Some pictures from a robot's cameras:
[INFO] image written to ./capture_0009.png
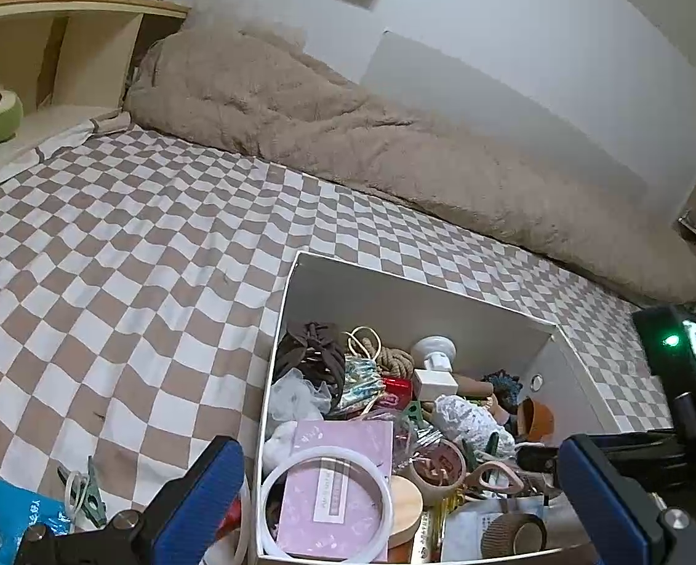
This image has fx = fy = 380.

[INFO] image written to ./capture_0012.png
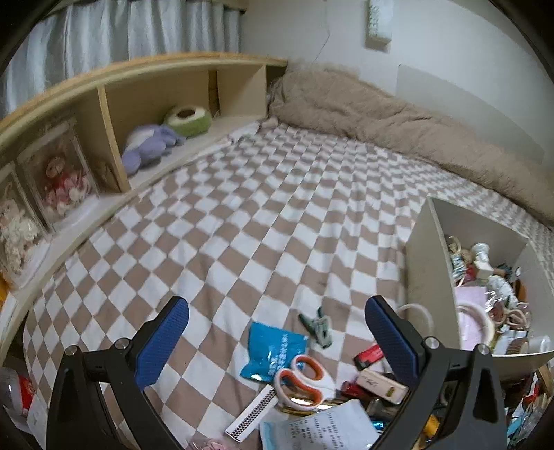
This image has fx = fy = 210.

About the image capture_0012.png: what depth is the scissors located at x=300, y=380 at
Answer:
0.170 metres.
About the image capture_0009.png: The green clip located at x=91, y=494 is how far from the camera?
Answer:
0.183 metres.
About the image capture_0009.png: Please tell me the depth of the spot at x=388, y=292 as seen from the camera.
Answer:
0.363 metres.
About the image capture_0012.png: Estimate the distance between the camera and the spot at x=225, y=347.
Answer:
0.203 metres.
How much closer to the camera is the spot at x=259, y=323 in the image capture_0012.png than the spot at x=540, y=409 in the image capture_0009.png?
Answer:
0.121 metres.
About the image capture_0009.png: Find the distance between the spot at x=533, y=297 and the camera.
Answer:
0.723 metres.
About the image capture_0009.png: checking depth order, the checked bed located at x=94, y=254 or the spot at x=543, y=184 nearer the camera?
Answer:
The checked bed located at x=94, y=254.
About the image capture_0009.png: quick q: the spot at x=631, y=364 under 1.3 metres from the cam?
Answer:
Yes.
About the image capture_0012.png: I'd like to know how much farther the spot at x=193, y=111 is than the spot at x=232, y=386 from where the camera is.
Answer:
0.409 metres.
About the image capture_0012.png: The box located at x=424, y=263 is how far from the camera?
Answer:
0.232 metres.
